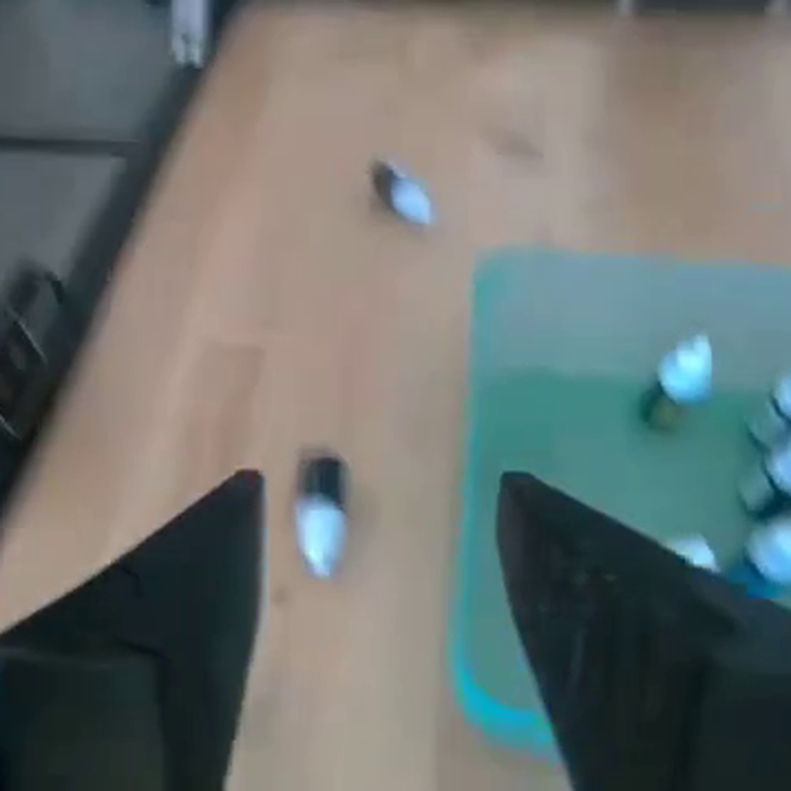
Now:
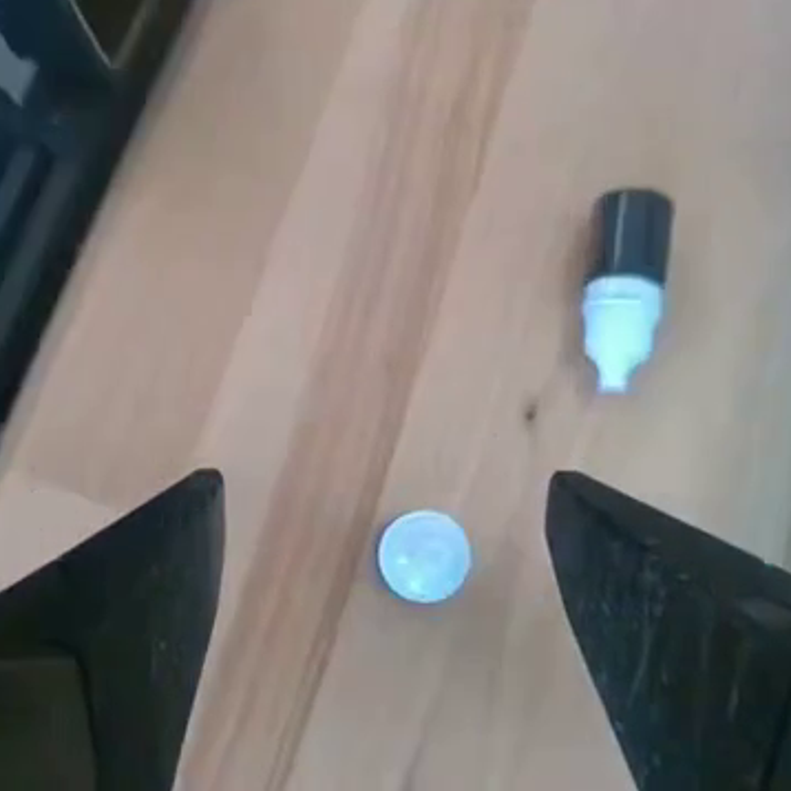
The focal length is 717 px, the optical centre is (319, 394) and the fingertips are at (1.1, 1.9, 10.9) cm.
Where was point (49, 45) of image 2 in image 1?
out of view
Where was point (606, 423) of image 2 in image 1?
[326, 599]
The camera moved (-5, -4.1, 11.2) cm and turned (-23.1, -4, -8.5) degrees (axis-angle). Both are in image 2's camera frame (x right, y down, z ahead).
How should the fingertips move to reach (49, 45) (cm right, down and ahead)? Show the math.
Same point in image 1: out of view, so can't triangulate
Depth by eye ~ 17.7 cm
Right of the camera = (x - centre x) * depth / focal length = (49 - 319) * 17.7 / 717 = -6.7 cm
Down from the camera = (y - centre y) * depth / focal length = (45 - 394) * 17.7 / 717 = -8.6 cm
From the fingertips = (right, down, depth) - fingertips = (-6.7, -8.6, 17.7) - (1.1, 1.9, 10.9) = (-7.8, -10.5, 6.8) cm
Between the fingers? no
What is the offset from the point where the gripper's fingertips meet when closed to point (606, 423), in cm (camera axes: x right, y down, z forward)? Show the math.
Same point in image 1: (326, 599)
Lens distortion: small
Without the rotation = (326, 599) rotated by (23.1, 4, 8.5) degrees = (367, 308)
Shift in x = 367 - 606 = -239 px
Pixels from centre = 367 - 319 = 48 px
Depth = (focal length * move right - pixels from centre * move ahead) / shift = (717 * (-5) - 48 * 11.2) / (-239) = (-3585 - 537.6) / (-239) = -4122.6 / (-239) = 17.2 cm
Right of the camera = (x - centre x) * depth / focal length = (606 - 319) * 17.2 / 717 = 6.9 cm
Down from the camera = (y - centre y) * depth / focal length = (423 - 394) * 17.2 / 717 = 0.7 cm
From the fingertips = (right, down, depth) - fingertips = (6.9, 0.7, 17.2) - (1.1, 1.9, 10.9) = (5.8, -1.2, 6.3) cm
Between the fingers? no
